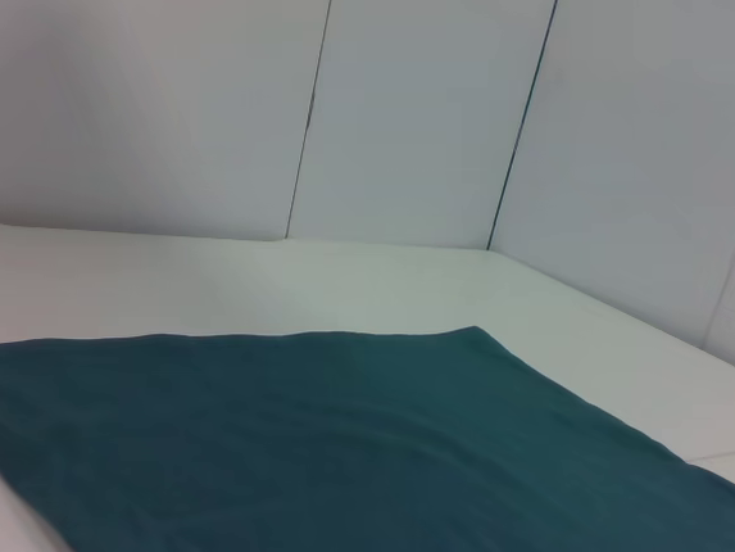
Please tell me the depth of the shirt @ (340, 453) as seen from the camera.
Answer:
52.5 cm
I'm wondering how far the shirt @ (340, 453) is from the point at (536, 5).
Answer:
83.8 cm
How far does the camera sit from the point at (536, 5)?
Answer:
114.0 cm
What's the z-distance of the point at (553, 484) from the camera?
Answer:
55.2 cm
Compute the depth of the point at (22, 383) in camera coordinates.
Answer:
52.2 cm
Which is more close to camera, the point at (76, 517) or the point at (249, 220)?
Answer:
The point at (76, 517)
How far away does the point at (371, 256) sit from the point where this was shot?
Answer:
106.3 cm
